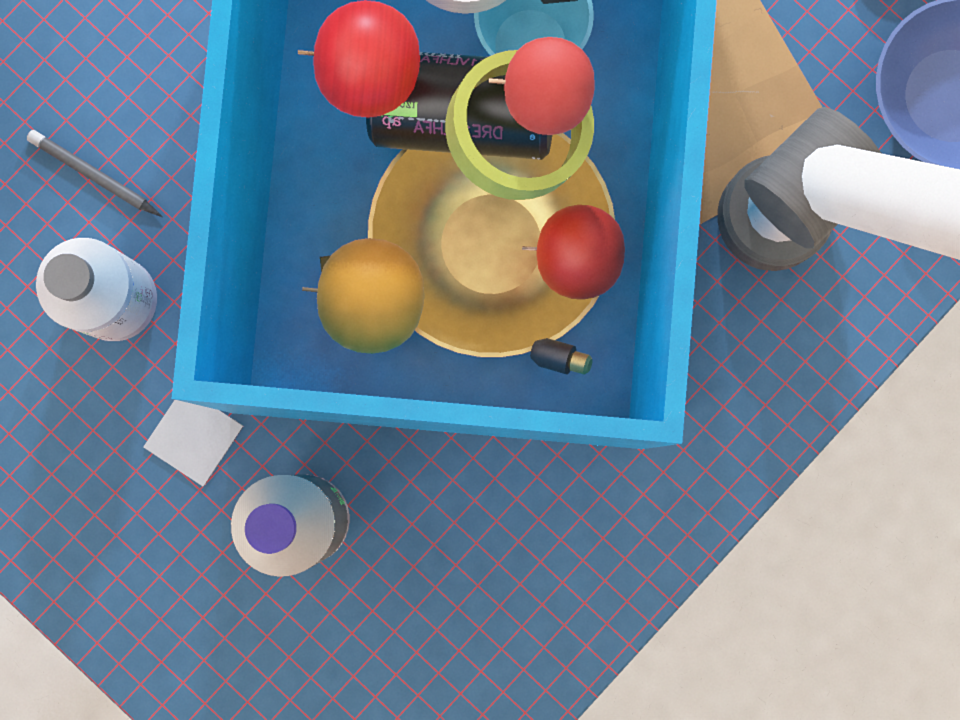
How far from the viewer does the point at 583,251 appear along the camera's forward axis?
1012 millimetres

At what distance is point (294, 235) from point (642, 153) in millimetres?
263

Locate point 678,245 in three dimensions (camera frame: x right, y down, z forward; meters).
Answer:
(0.117, -0.068, 0.904)

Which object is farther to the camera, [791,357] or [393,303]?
[791,357]

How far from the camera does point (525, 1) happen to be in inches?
44.01

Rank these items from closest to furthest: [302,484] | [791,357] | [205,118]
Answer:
[205,118], [302,484], [791,357]

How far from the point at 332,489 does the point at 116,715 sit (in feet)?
2.670

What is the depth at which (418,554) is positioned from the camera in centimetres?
111.0

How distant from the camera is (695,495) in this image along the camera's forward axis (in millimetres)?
1113

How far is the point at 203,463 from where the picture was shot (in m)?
1.111

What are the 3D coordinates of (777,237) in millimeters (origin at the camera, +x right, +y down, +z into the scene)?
(209, -86, 1076)

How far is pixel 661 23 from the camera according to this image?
1129mm

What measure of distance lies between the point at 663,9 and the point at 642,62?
0.134ft

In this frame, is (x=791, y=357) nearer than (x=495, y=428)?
No

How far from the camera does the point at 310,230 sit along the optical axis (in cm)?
112.4

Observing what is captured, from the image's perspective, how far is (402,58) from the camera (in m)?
0.952

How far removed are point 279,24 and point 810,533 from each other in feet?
3.141
